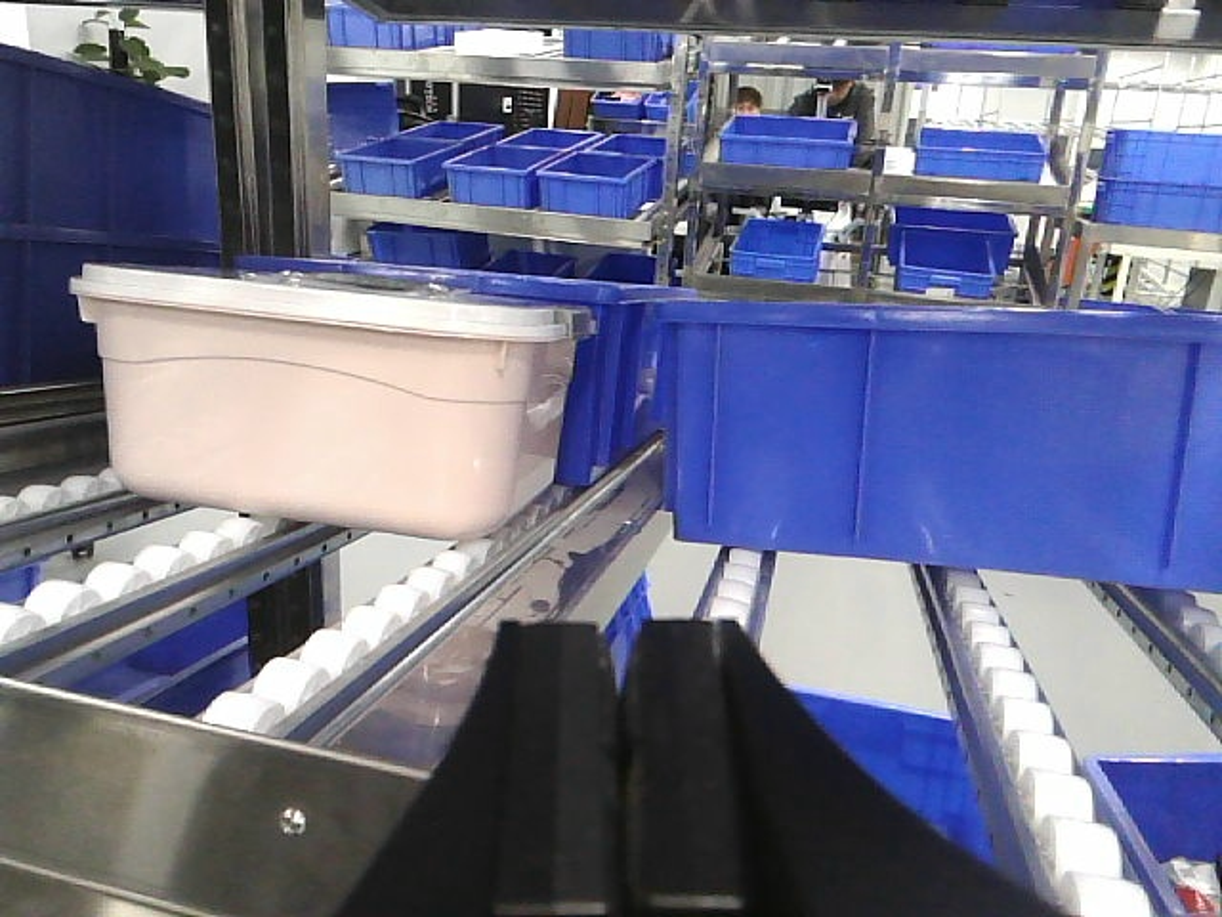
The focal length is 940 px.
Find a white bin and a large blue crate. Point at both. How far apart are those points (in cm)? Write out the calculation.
White bin: at (337, 402), depth ≈ 57.1 cm
Large blue crate: at (951, 425), depth ≈ 60.3 cm
Difference across the image ≈ 38.2 cm
Depth difference = 60.3 - 57.1 = 3.2 cm
Total distance = √(difference across the image² + depth difference²) = √(38.2² + 3.2²) = 38.3 cm
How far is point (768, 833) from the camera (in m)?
0.08
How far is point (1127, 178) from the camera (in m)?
1.90
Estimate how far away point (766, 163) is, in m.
2.35
